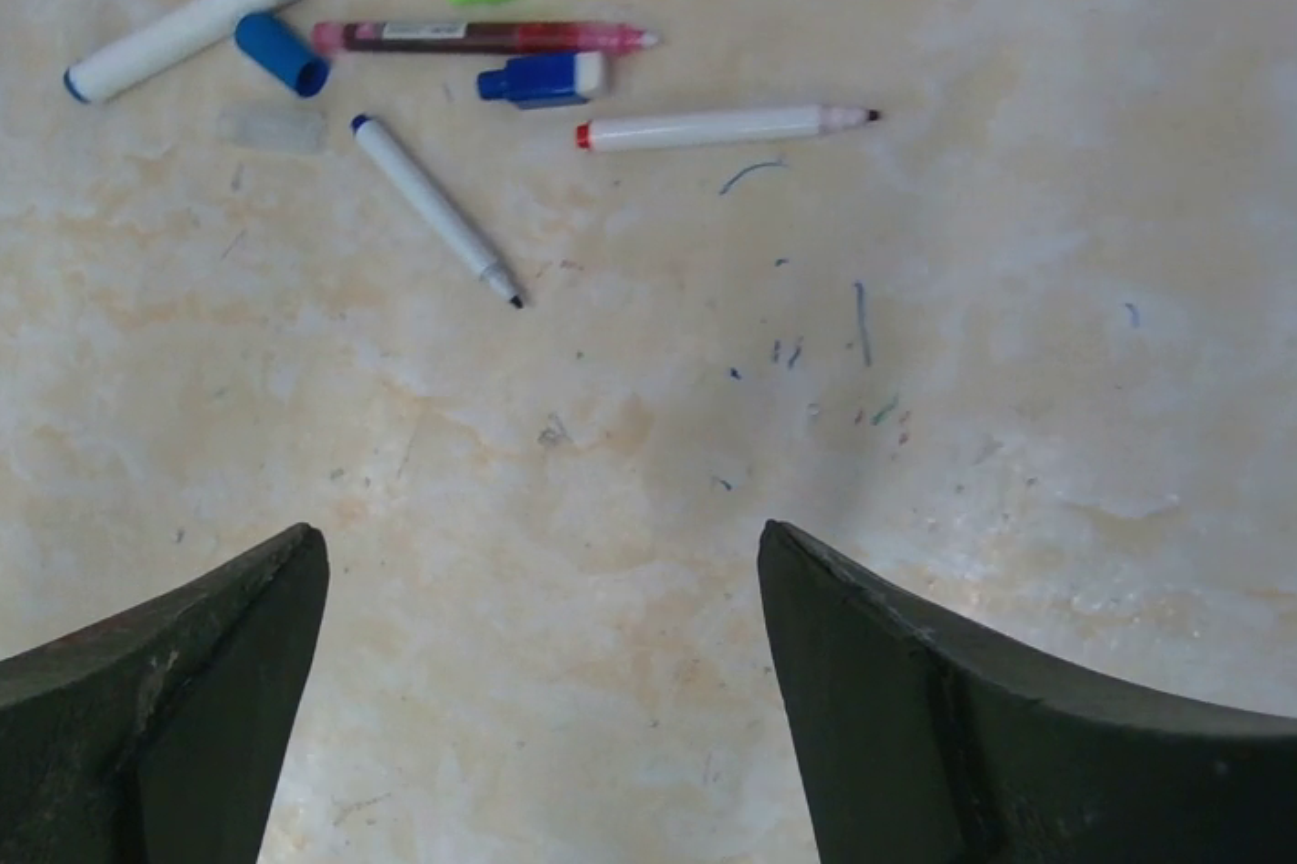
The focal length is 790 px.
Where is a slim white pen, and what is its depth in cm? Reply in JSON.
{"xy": [419, 189], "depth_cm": 26.2}
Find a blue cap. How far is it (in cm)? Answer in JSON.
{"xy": [269, 42], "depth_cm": 26.6}
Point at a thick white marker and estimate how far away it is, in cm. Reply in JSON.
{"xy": [145, 52], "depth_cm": 28.6}
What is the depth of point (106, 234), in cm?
31.8
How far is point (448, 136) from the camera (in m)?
0.263
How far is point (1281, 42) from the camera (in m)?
0.187
